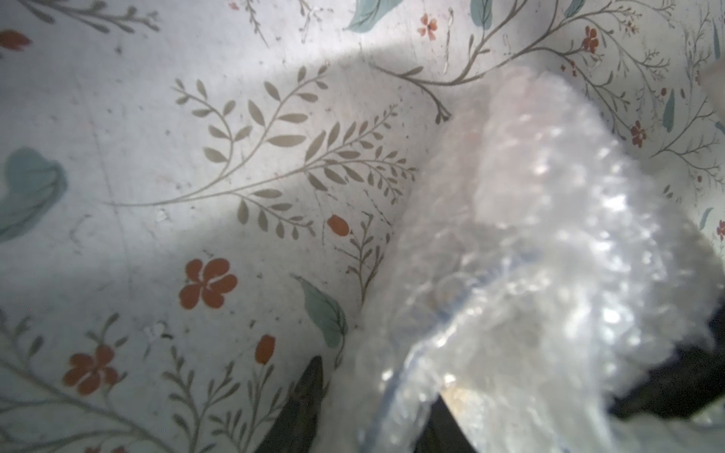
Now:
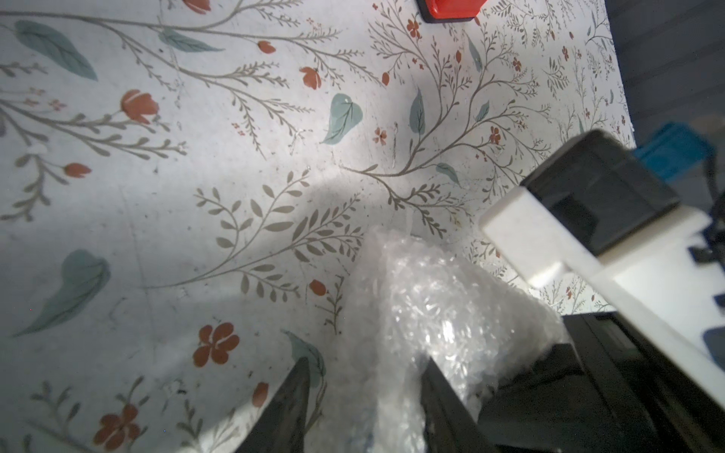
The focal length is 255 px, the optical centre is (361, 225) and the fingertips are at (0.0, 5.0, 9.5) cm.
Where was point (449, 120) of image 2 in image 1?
[526, 12]
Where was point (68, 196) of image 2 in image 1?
[5, 75]
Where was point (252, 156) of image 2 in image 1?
[250, 41]
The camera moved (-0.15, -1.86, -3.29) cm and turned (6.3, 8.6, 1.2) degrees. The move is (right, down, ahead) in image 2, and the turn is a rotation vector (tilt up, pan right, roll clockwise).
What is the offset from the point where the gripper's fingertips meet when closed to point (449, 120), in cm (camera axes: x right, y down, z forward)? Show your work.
Match in image 1: (526, 12)
Lens distortion: small
With the camera's turn undone = (526, 12) rotated by (-6.3, -8.6, -1.2) degrees = (463, 66)
Parallax in y = 66 - 120 = -54 px
Pixels from centre = 66 - 225 = -159 px
Depth = (focal length * move down - pixels from centre * move ahead) / parallax = (255 * (-1.86) - (-159) * (-3.29)) / (-54) = (-474.3 - 523.11) / (-54) = -997.41 / (-54) = 18.5 cm
Right of the camera ~ 6.4 cm
Down from the camera ~ -7.2 cm
From the fingertips = (right, down, depth) - fingertips = (6.4, -7.2, 18.5) - (0.0, 5.0, 9.5) = (6.4, -12.2, 9.0) cm
Would closing now pinch that exact spot? no
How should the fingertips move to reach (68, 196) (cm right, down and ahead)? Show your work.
Match in image 1: (5, 75)
Lens distortion: small
With the camera's turn undone = (5, 75) rotated by (-6.3, -8.6, -1.2) degrees = (-110, 86)
Parallax in x = -110 - 68 = -178 px
Pixels from centre = -110 - 361 = -471 px
Depth = (focal length * move right - pixels from centre * move ahead) / parallax = (255 * (-0.15) - (-471) * (-3.29)) / (-178) = (-38.25 - 1549.59) / (-178) = -1587.84 / (-178) = 8.9 cm
Right of the camera = (x - centre x) * depth / focal length = (68 - 361) * 8.9 / 255 = -10.2 cm
Down from the camera = (y - centre y) * depth / focal length = (196 - 225) * 8.9 / 255 = -1.0 cm
From the fingertips = (right, down, depth) - fingertips = (-10.2, -1.0, 8.9) - (0.0, 5.0, 9.5) = (-10.2, -6.0, -0.6) cm
Would closing now pinch that exact spot? no
